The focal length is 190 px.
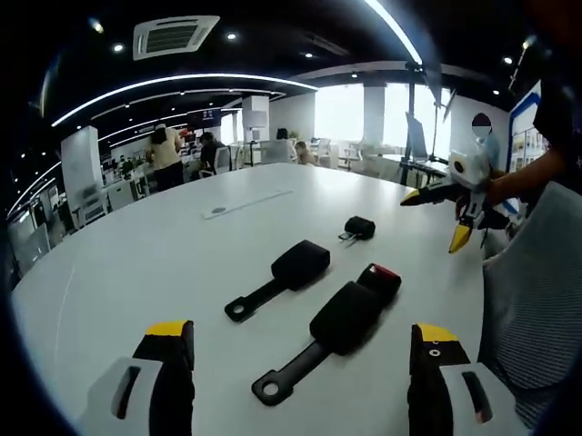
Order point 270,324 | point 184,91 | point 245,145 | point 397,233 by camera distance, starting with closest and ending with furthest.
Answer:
point 270,324 < point 397,233 < point 245,145 < point 184,91

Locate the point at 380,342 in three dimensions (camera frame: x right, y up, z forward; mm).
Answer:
(82, -113, 162)

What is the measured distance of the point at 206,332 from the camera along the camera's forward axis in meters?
0.171

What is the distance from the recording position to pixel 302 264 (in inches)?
9.44

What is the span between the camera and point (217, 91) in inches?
153.53

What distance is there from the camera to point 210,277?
24.9 centimetres

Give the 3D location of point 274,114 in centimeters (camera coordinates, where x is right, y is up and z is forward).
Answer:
(-81.2, 370.1, 517.7)

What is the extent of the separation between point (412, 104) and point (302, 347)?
1.097m

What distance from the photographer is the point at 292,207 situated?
1.539 ft

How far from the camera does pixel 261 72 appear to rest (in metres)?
3.449

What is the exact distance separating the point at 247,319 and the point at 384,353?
0.149 m

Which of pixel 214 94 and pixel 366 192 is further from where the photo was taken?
pixel 214 94

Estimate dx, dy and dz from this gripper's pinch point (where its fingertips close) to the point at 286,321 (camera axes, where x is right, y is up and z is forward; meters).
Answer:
(-0.018, -0.037, 0.077)

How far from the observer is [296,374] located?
0.135 metres

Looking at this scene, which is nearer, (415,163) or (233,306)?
(233,306)

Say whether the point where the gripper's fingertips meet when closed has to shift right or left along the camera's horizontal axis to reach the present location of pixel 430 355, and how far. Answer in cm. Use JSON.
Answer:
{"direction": "right", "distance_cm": 5.6}

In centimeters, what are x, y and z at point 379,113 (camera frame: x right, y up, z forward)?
(174.1, 262.8, 335.8)

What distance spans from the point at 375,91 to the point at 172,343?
15.919 ft

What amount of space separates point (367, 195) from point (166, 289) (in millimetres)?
554

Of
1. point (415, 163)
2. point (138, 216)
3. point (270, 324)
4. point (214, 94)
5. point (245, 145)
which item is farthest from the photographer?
point (214, 94)

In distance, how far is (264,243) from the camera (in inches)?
12.90

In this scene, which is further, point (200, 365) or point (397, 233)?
point (397, 233)

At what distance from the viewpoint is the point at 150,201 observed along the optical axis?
0.601m

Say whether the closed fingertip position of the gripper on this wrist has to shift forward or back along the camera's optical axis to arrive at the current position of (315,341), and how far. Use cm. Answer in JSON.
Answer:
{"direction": "forward", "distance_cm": 5.1}

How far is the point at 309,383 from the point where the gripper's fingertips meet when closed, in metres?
0.075

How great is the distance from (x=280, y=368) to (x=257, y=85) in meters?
5.967

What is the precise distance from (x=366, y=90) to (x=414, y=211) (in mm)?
4491
